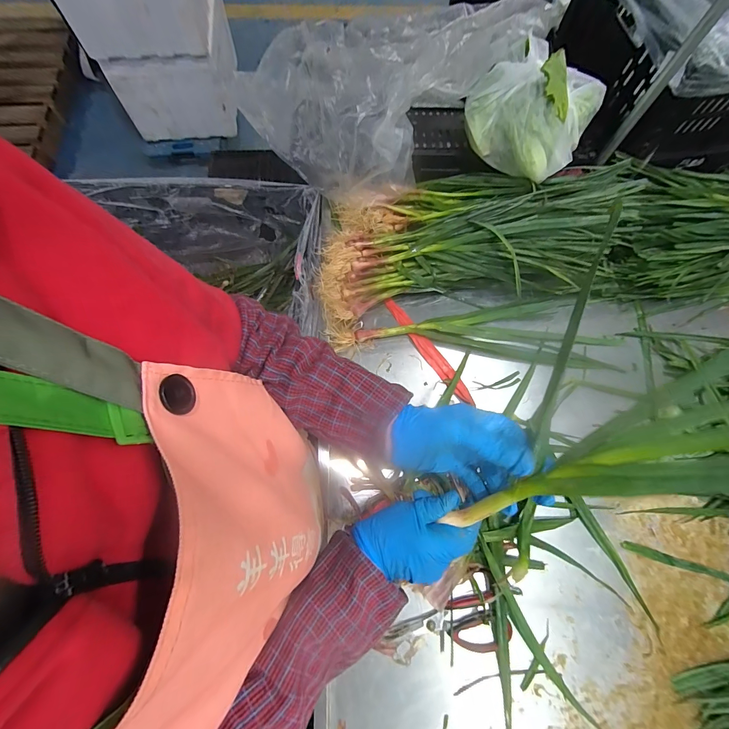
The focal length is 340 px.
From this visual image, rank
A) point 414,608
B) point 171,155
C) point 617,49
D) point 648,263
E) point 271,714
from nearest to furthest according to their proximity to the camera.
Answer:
point 271,714
point 414,608
point 648,263
point 617,49
point 171,155

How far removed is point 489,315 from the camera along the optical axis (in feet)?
2.11

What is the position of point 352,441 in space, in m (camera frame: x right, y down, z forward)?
(-0.012, 0.078, 0.341)

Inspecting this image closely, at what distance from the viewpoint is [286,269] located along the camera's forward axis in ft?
2.66

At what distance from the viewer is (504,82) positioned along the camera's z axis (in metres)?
0.57

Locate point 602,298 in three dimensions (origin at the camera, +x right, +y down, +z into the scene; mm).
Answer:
(471, -131, 665)

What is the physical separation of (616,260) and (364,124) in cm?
54.0

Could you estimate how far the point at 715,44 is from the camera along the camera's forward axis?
1.793 feet

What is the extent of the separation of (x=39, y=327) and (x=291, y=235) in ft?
2.43

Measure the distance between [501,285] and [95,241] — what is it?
2.140 feet

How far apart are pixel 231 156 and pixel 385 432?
1485 mm

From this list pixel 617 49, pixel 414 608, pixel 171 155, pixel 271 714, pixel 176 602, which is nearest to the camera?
pixel 176 602

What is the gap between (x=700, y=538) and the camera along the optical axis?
54.6cm

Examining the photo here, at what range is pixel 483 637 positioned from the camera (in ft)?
1.66

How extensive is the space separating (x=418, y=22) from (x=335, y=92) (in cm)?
34.4

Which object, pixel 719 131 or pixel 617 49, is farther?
pixel 617 49

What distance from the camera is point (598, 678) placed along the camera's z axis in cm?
49.0

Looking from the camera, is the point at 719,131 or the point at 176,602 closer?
the point at 176,602

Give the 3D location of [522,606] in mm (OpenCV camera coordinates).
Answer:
(239, 367, 512)

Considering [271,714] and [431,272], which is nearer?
[271,714]

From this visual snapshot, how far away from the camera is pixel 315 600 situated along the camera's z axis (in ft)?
1.00

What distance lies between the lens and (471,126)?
606 mm

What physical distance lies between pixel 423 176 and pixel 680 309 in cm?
57.7
